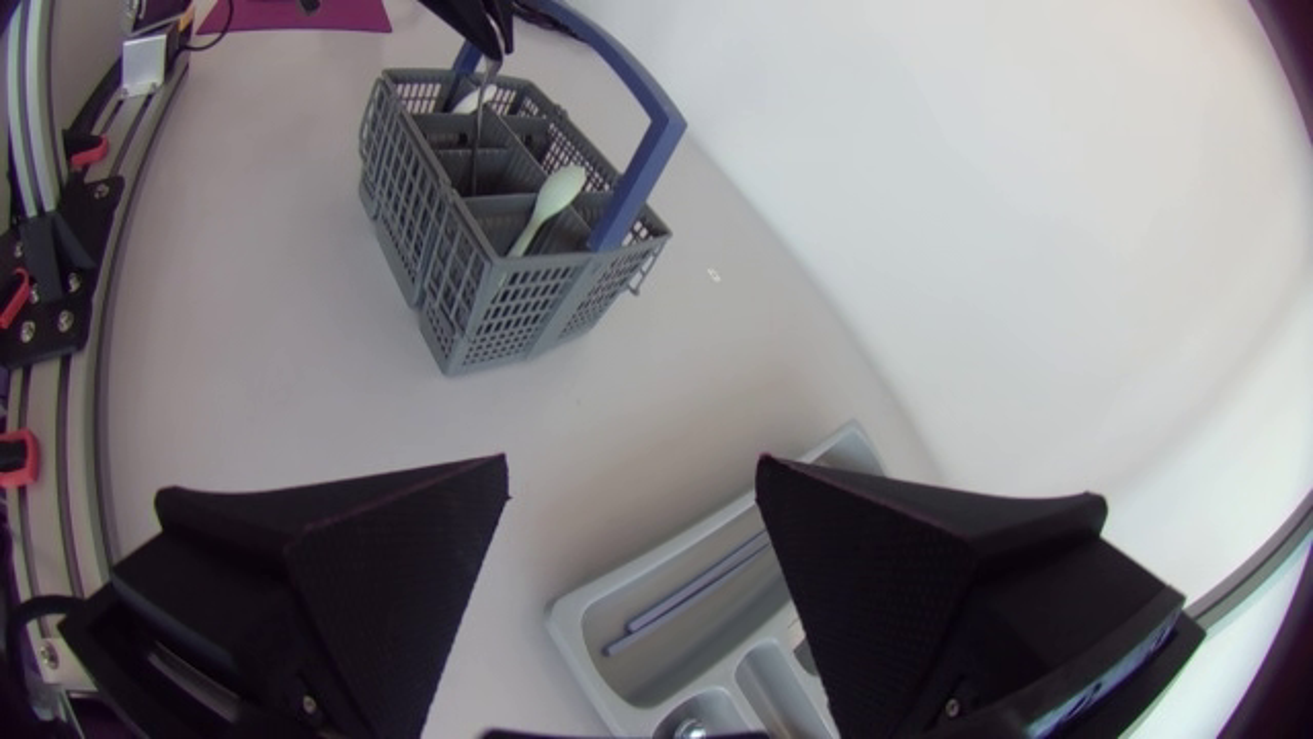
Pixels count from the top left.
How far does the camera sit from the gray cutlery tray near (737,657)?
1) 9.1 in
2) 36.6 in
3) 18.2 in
1) 9.1 in
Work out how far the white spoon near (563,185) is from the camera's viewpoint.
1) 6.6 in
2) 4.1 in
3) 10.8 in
3) 10.8 in
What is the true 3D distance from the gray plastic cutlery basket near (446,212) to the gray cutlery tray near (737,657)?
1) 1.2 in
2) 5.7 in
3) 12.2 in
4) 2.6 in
3) 12.2 in
